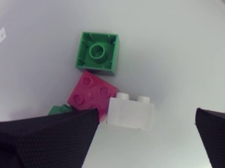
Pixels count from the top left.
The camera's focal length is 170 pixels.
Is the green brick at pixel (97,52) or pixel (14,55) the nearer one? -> The green brick at pixel (97,52)
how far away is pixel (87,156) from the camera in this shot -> 15 cm
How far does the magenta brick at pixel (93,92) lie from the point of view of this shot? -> 14 cm
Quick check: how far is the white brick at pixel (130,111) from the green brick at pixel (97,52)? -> 6 cm
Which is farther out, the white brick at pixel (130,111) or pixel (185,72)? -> Pixel (185,72)
